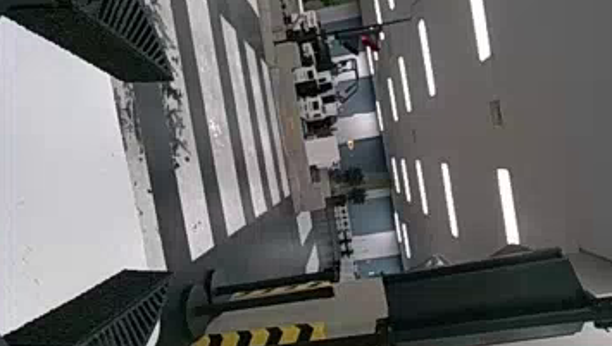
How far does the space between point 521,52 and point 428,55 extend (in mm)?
3053

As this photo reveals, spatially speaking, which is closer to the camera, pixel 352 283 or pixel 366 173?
pixel 352 283

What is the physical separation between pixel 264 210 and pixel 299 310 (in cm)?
210.8

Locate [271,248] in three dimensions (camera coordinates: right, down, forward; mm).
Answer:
(-421, 928, 4578)

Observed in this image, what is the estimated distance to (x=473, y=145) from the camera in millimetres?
4718

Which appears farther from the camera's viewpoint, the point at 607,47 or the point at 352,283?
the point at 352,283

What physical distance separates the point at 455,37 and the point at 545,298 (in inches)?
161.30

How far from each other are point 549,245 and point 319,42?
777.4cm

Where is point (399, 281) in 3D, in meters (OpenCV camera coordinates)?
(0.380, 0.444, 1.527)

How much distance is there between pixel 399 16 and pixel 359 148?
670.2 cm

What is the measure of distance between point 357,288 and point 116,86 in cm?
209.3

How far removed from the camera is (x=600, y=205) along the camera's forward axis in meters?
2.461

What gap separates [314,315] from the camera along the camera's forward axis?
95.76 inches

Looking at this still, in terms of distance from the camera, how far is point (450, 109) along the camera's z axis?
17.772 ft

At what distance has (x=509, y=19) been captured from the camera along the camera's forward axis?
3263mm

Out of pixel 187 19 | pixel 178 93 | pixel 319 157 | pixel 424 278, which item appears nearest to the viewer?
pixel 424 278

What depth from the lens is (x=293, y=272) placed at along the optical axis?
18.808ft

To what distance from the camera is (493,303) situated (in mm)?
1423

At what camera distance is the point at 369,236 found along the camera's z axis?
1421.6 cm

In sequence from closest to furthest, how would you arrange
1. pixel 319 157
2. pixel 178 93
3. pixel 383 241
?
pixel 178 93 < pixel 319 157 < pixel 383 241

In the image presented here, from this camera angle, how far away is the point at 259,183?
14.788 feet

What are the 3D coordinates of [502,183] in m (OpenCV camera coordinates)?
(2.068, 0.109, 3.925)
